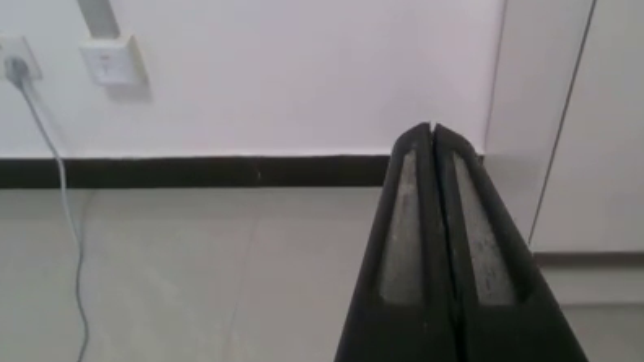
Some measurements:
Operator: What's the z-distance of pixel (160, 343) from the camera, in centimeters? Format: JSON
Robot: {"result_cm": 64.5}
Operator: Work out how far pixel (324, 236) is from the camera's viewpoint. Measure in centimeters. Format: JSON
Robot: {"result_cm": 72.0}
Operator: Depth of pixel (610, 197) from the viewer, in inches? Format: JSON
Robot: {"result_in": 18.9}
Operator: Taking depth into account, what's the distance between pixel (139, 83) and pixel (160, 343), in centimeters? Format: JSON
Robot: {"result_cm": 31.6}
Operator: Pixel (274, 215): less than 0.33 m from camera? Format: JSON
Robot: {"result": false}
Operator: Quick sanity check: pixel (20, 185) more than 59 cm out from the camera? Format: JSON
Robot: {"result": true}
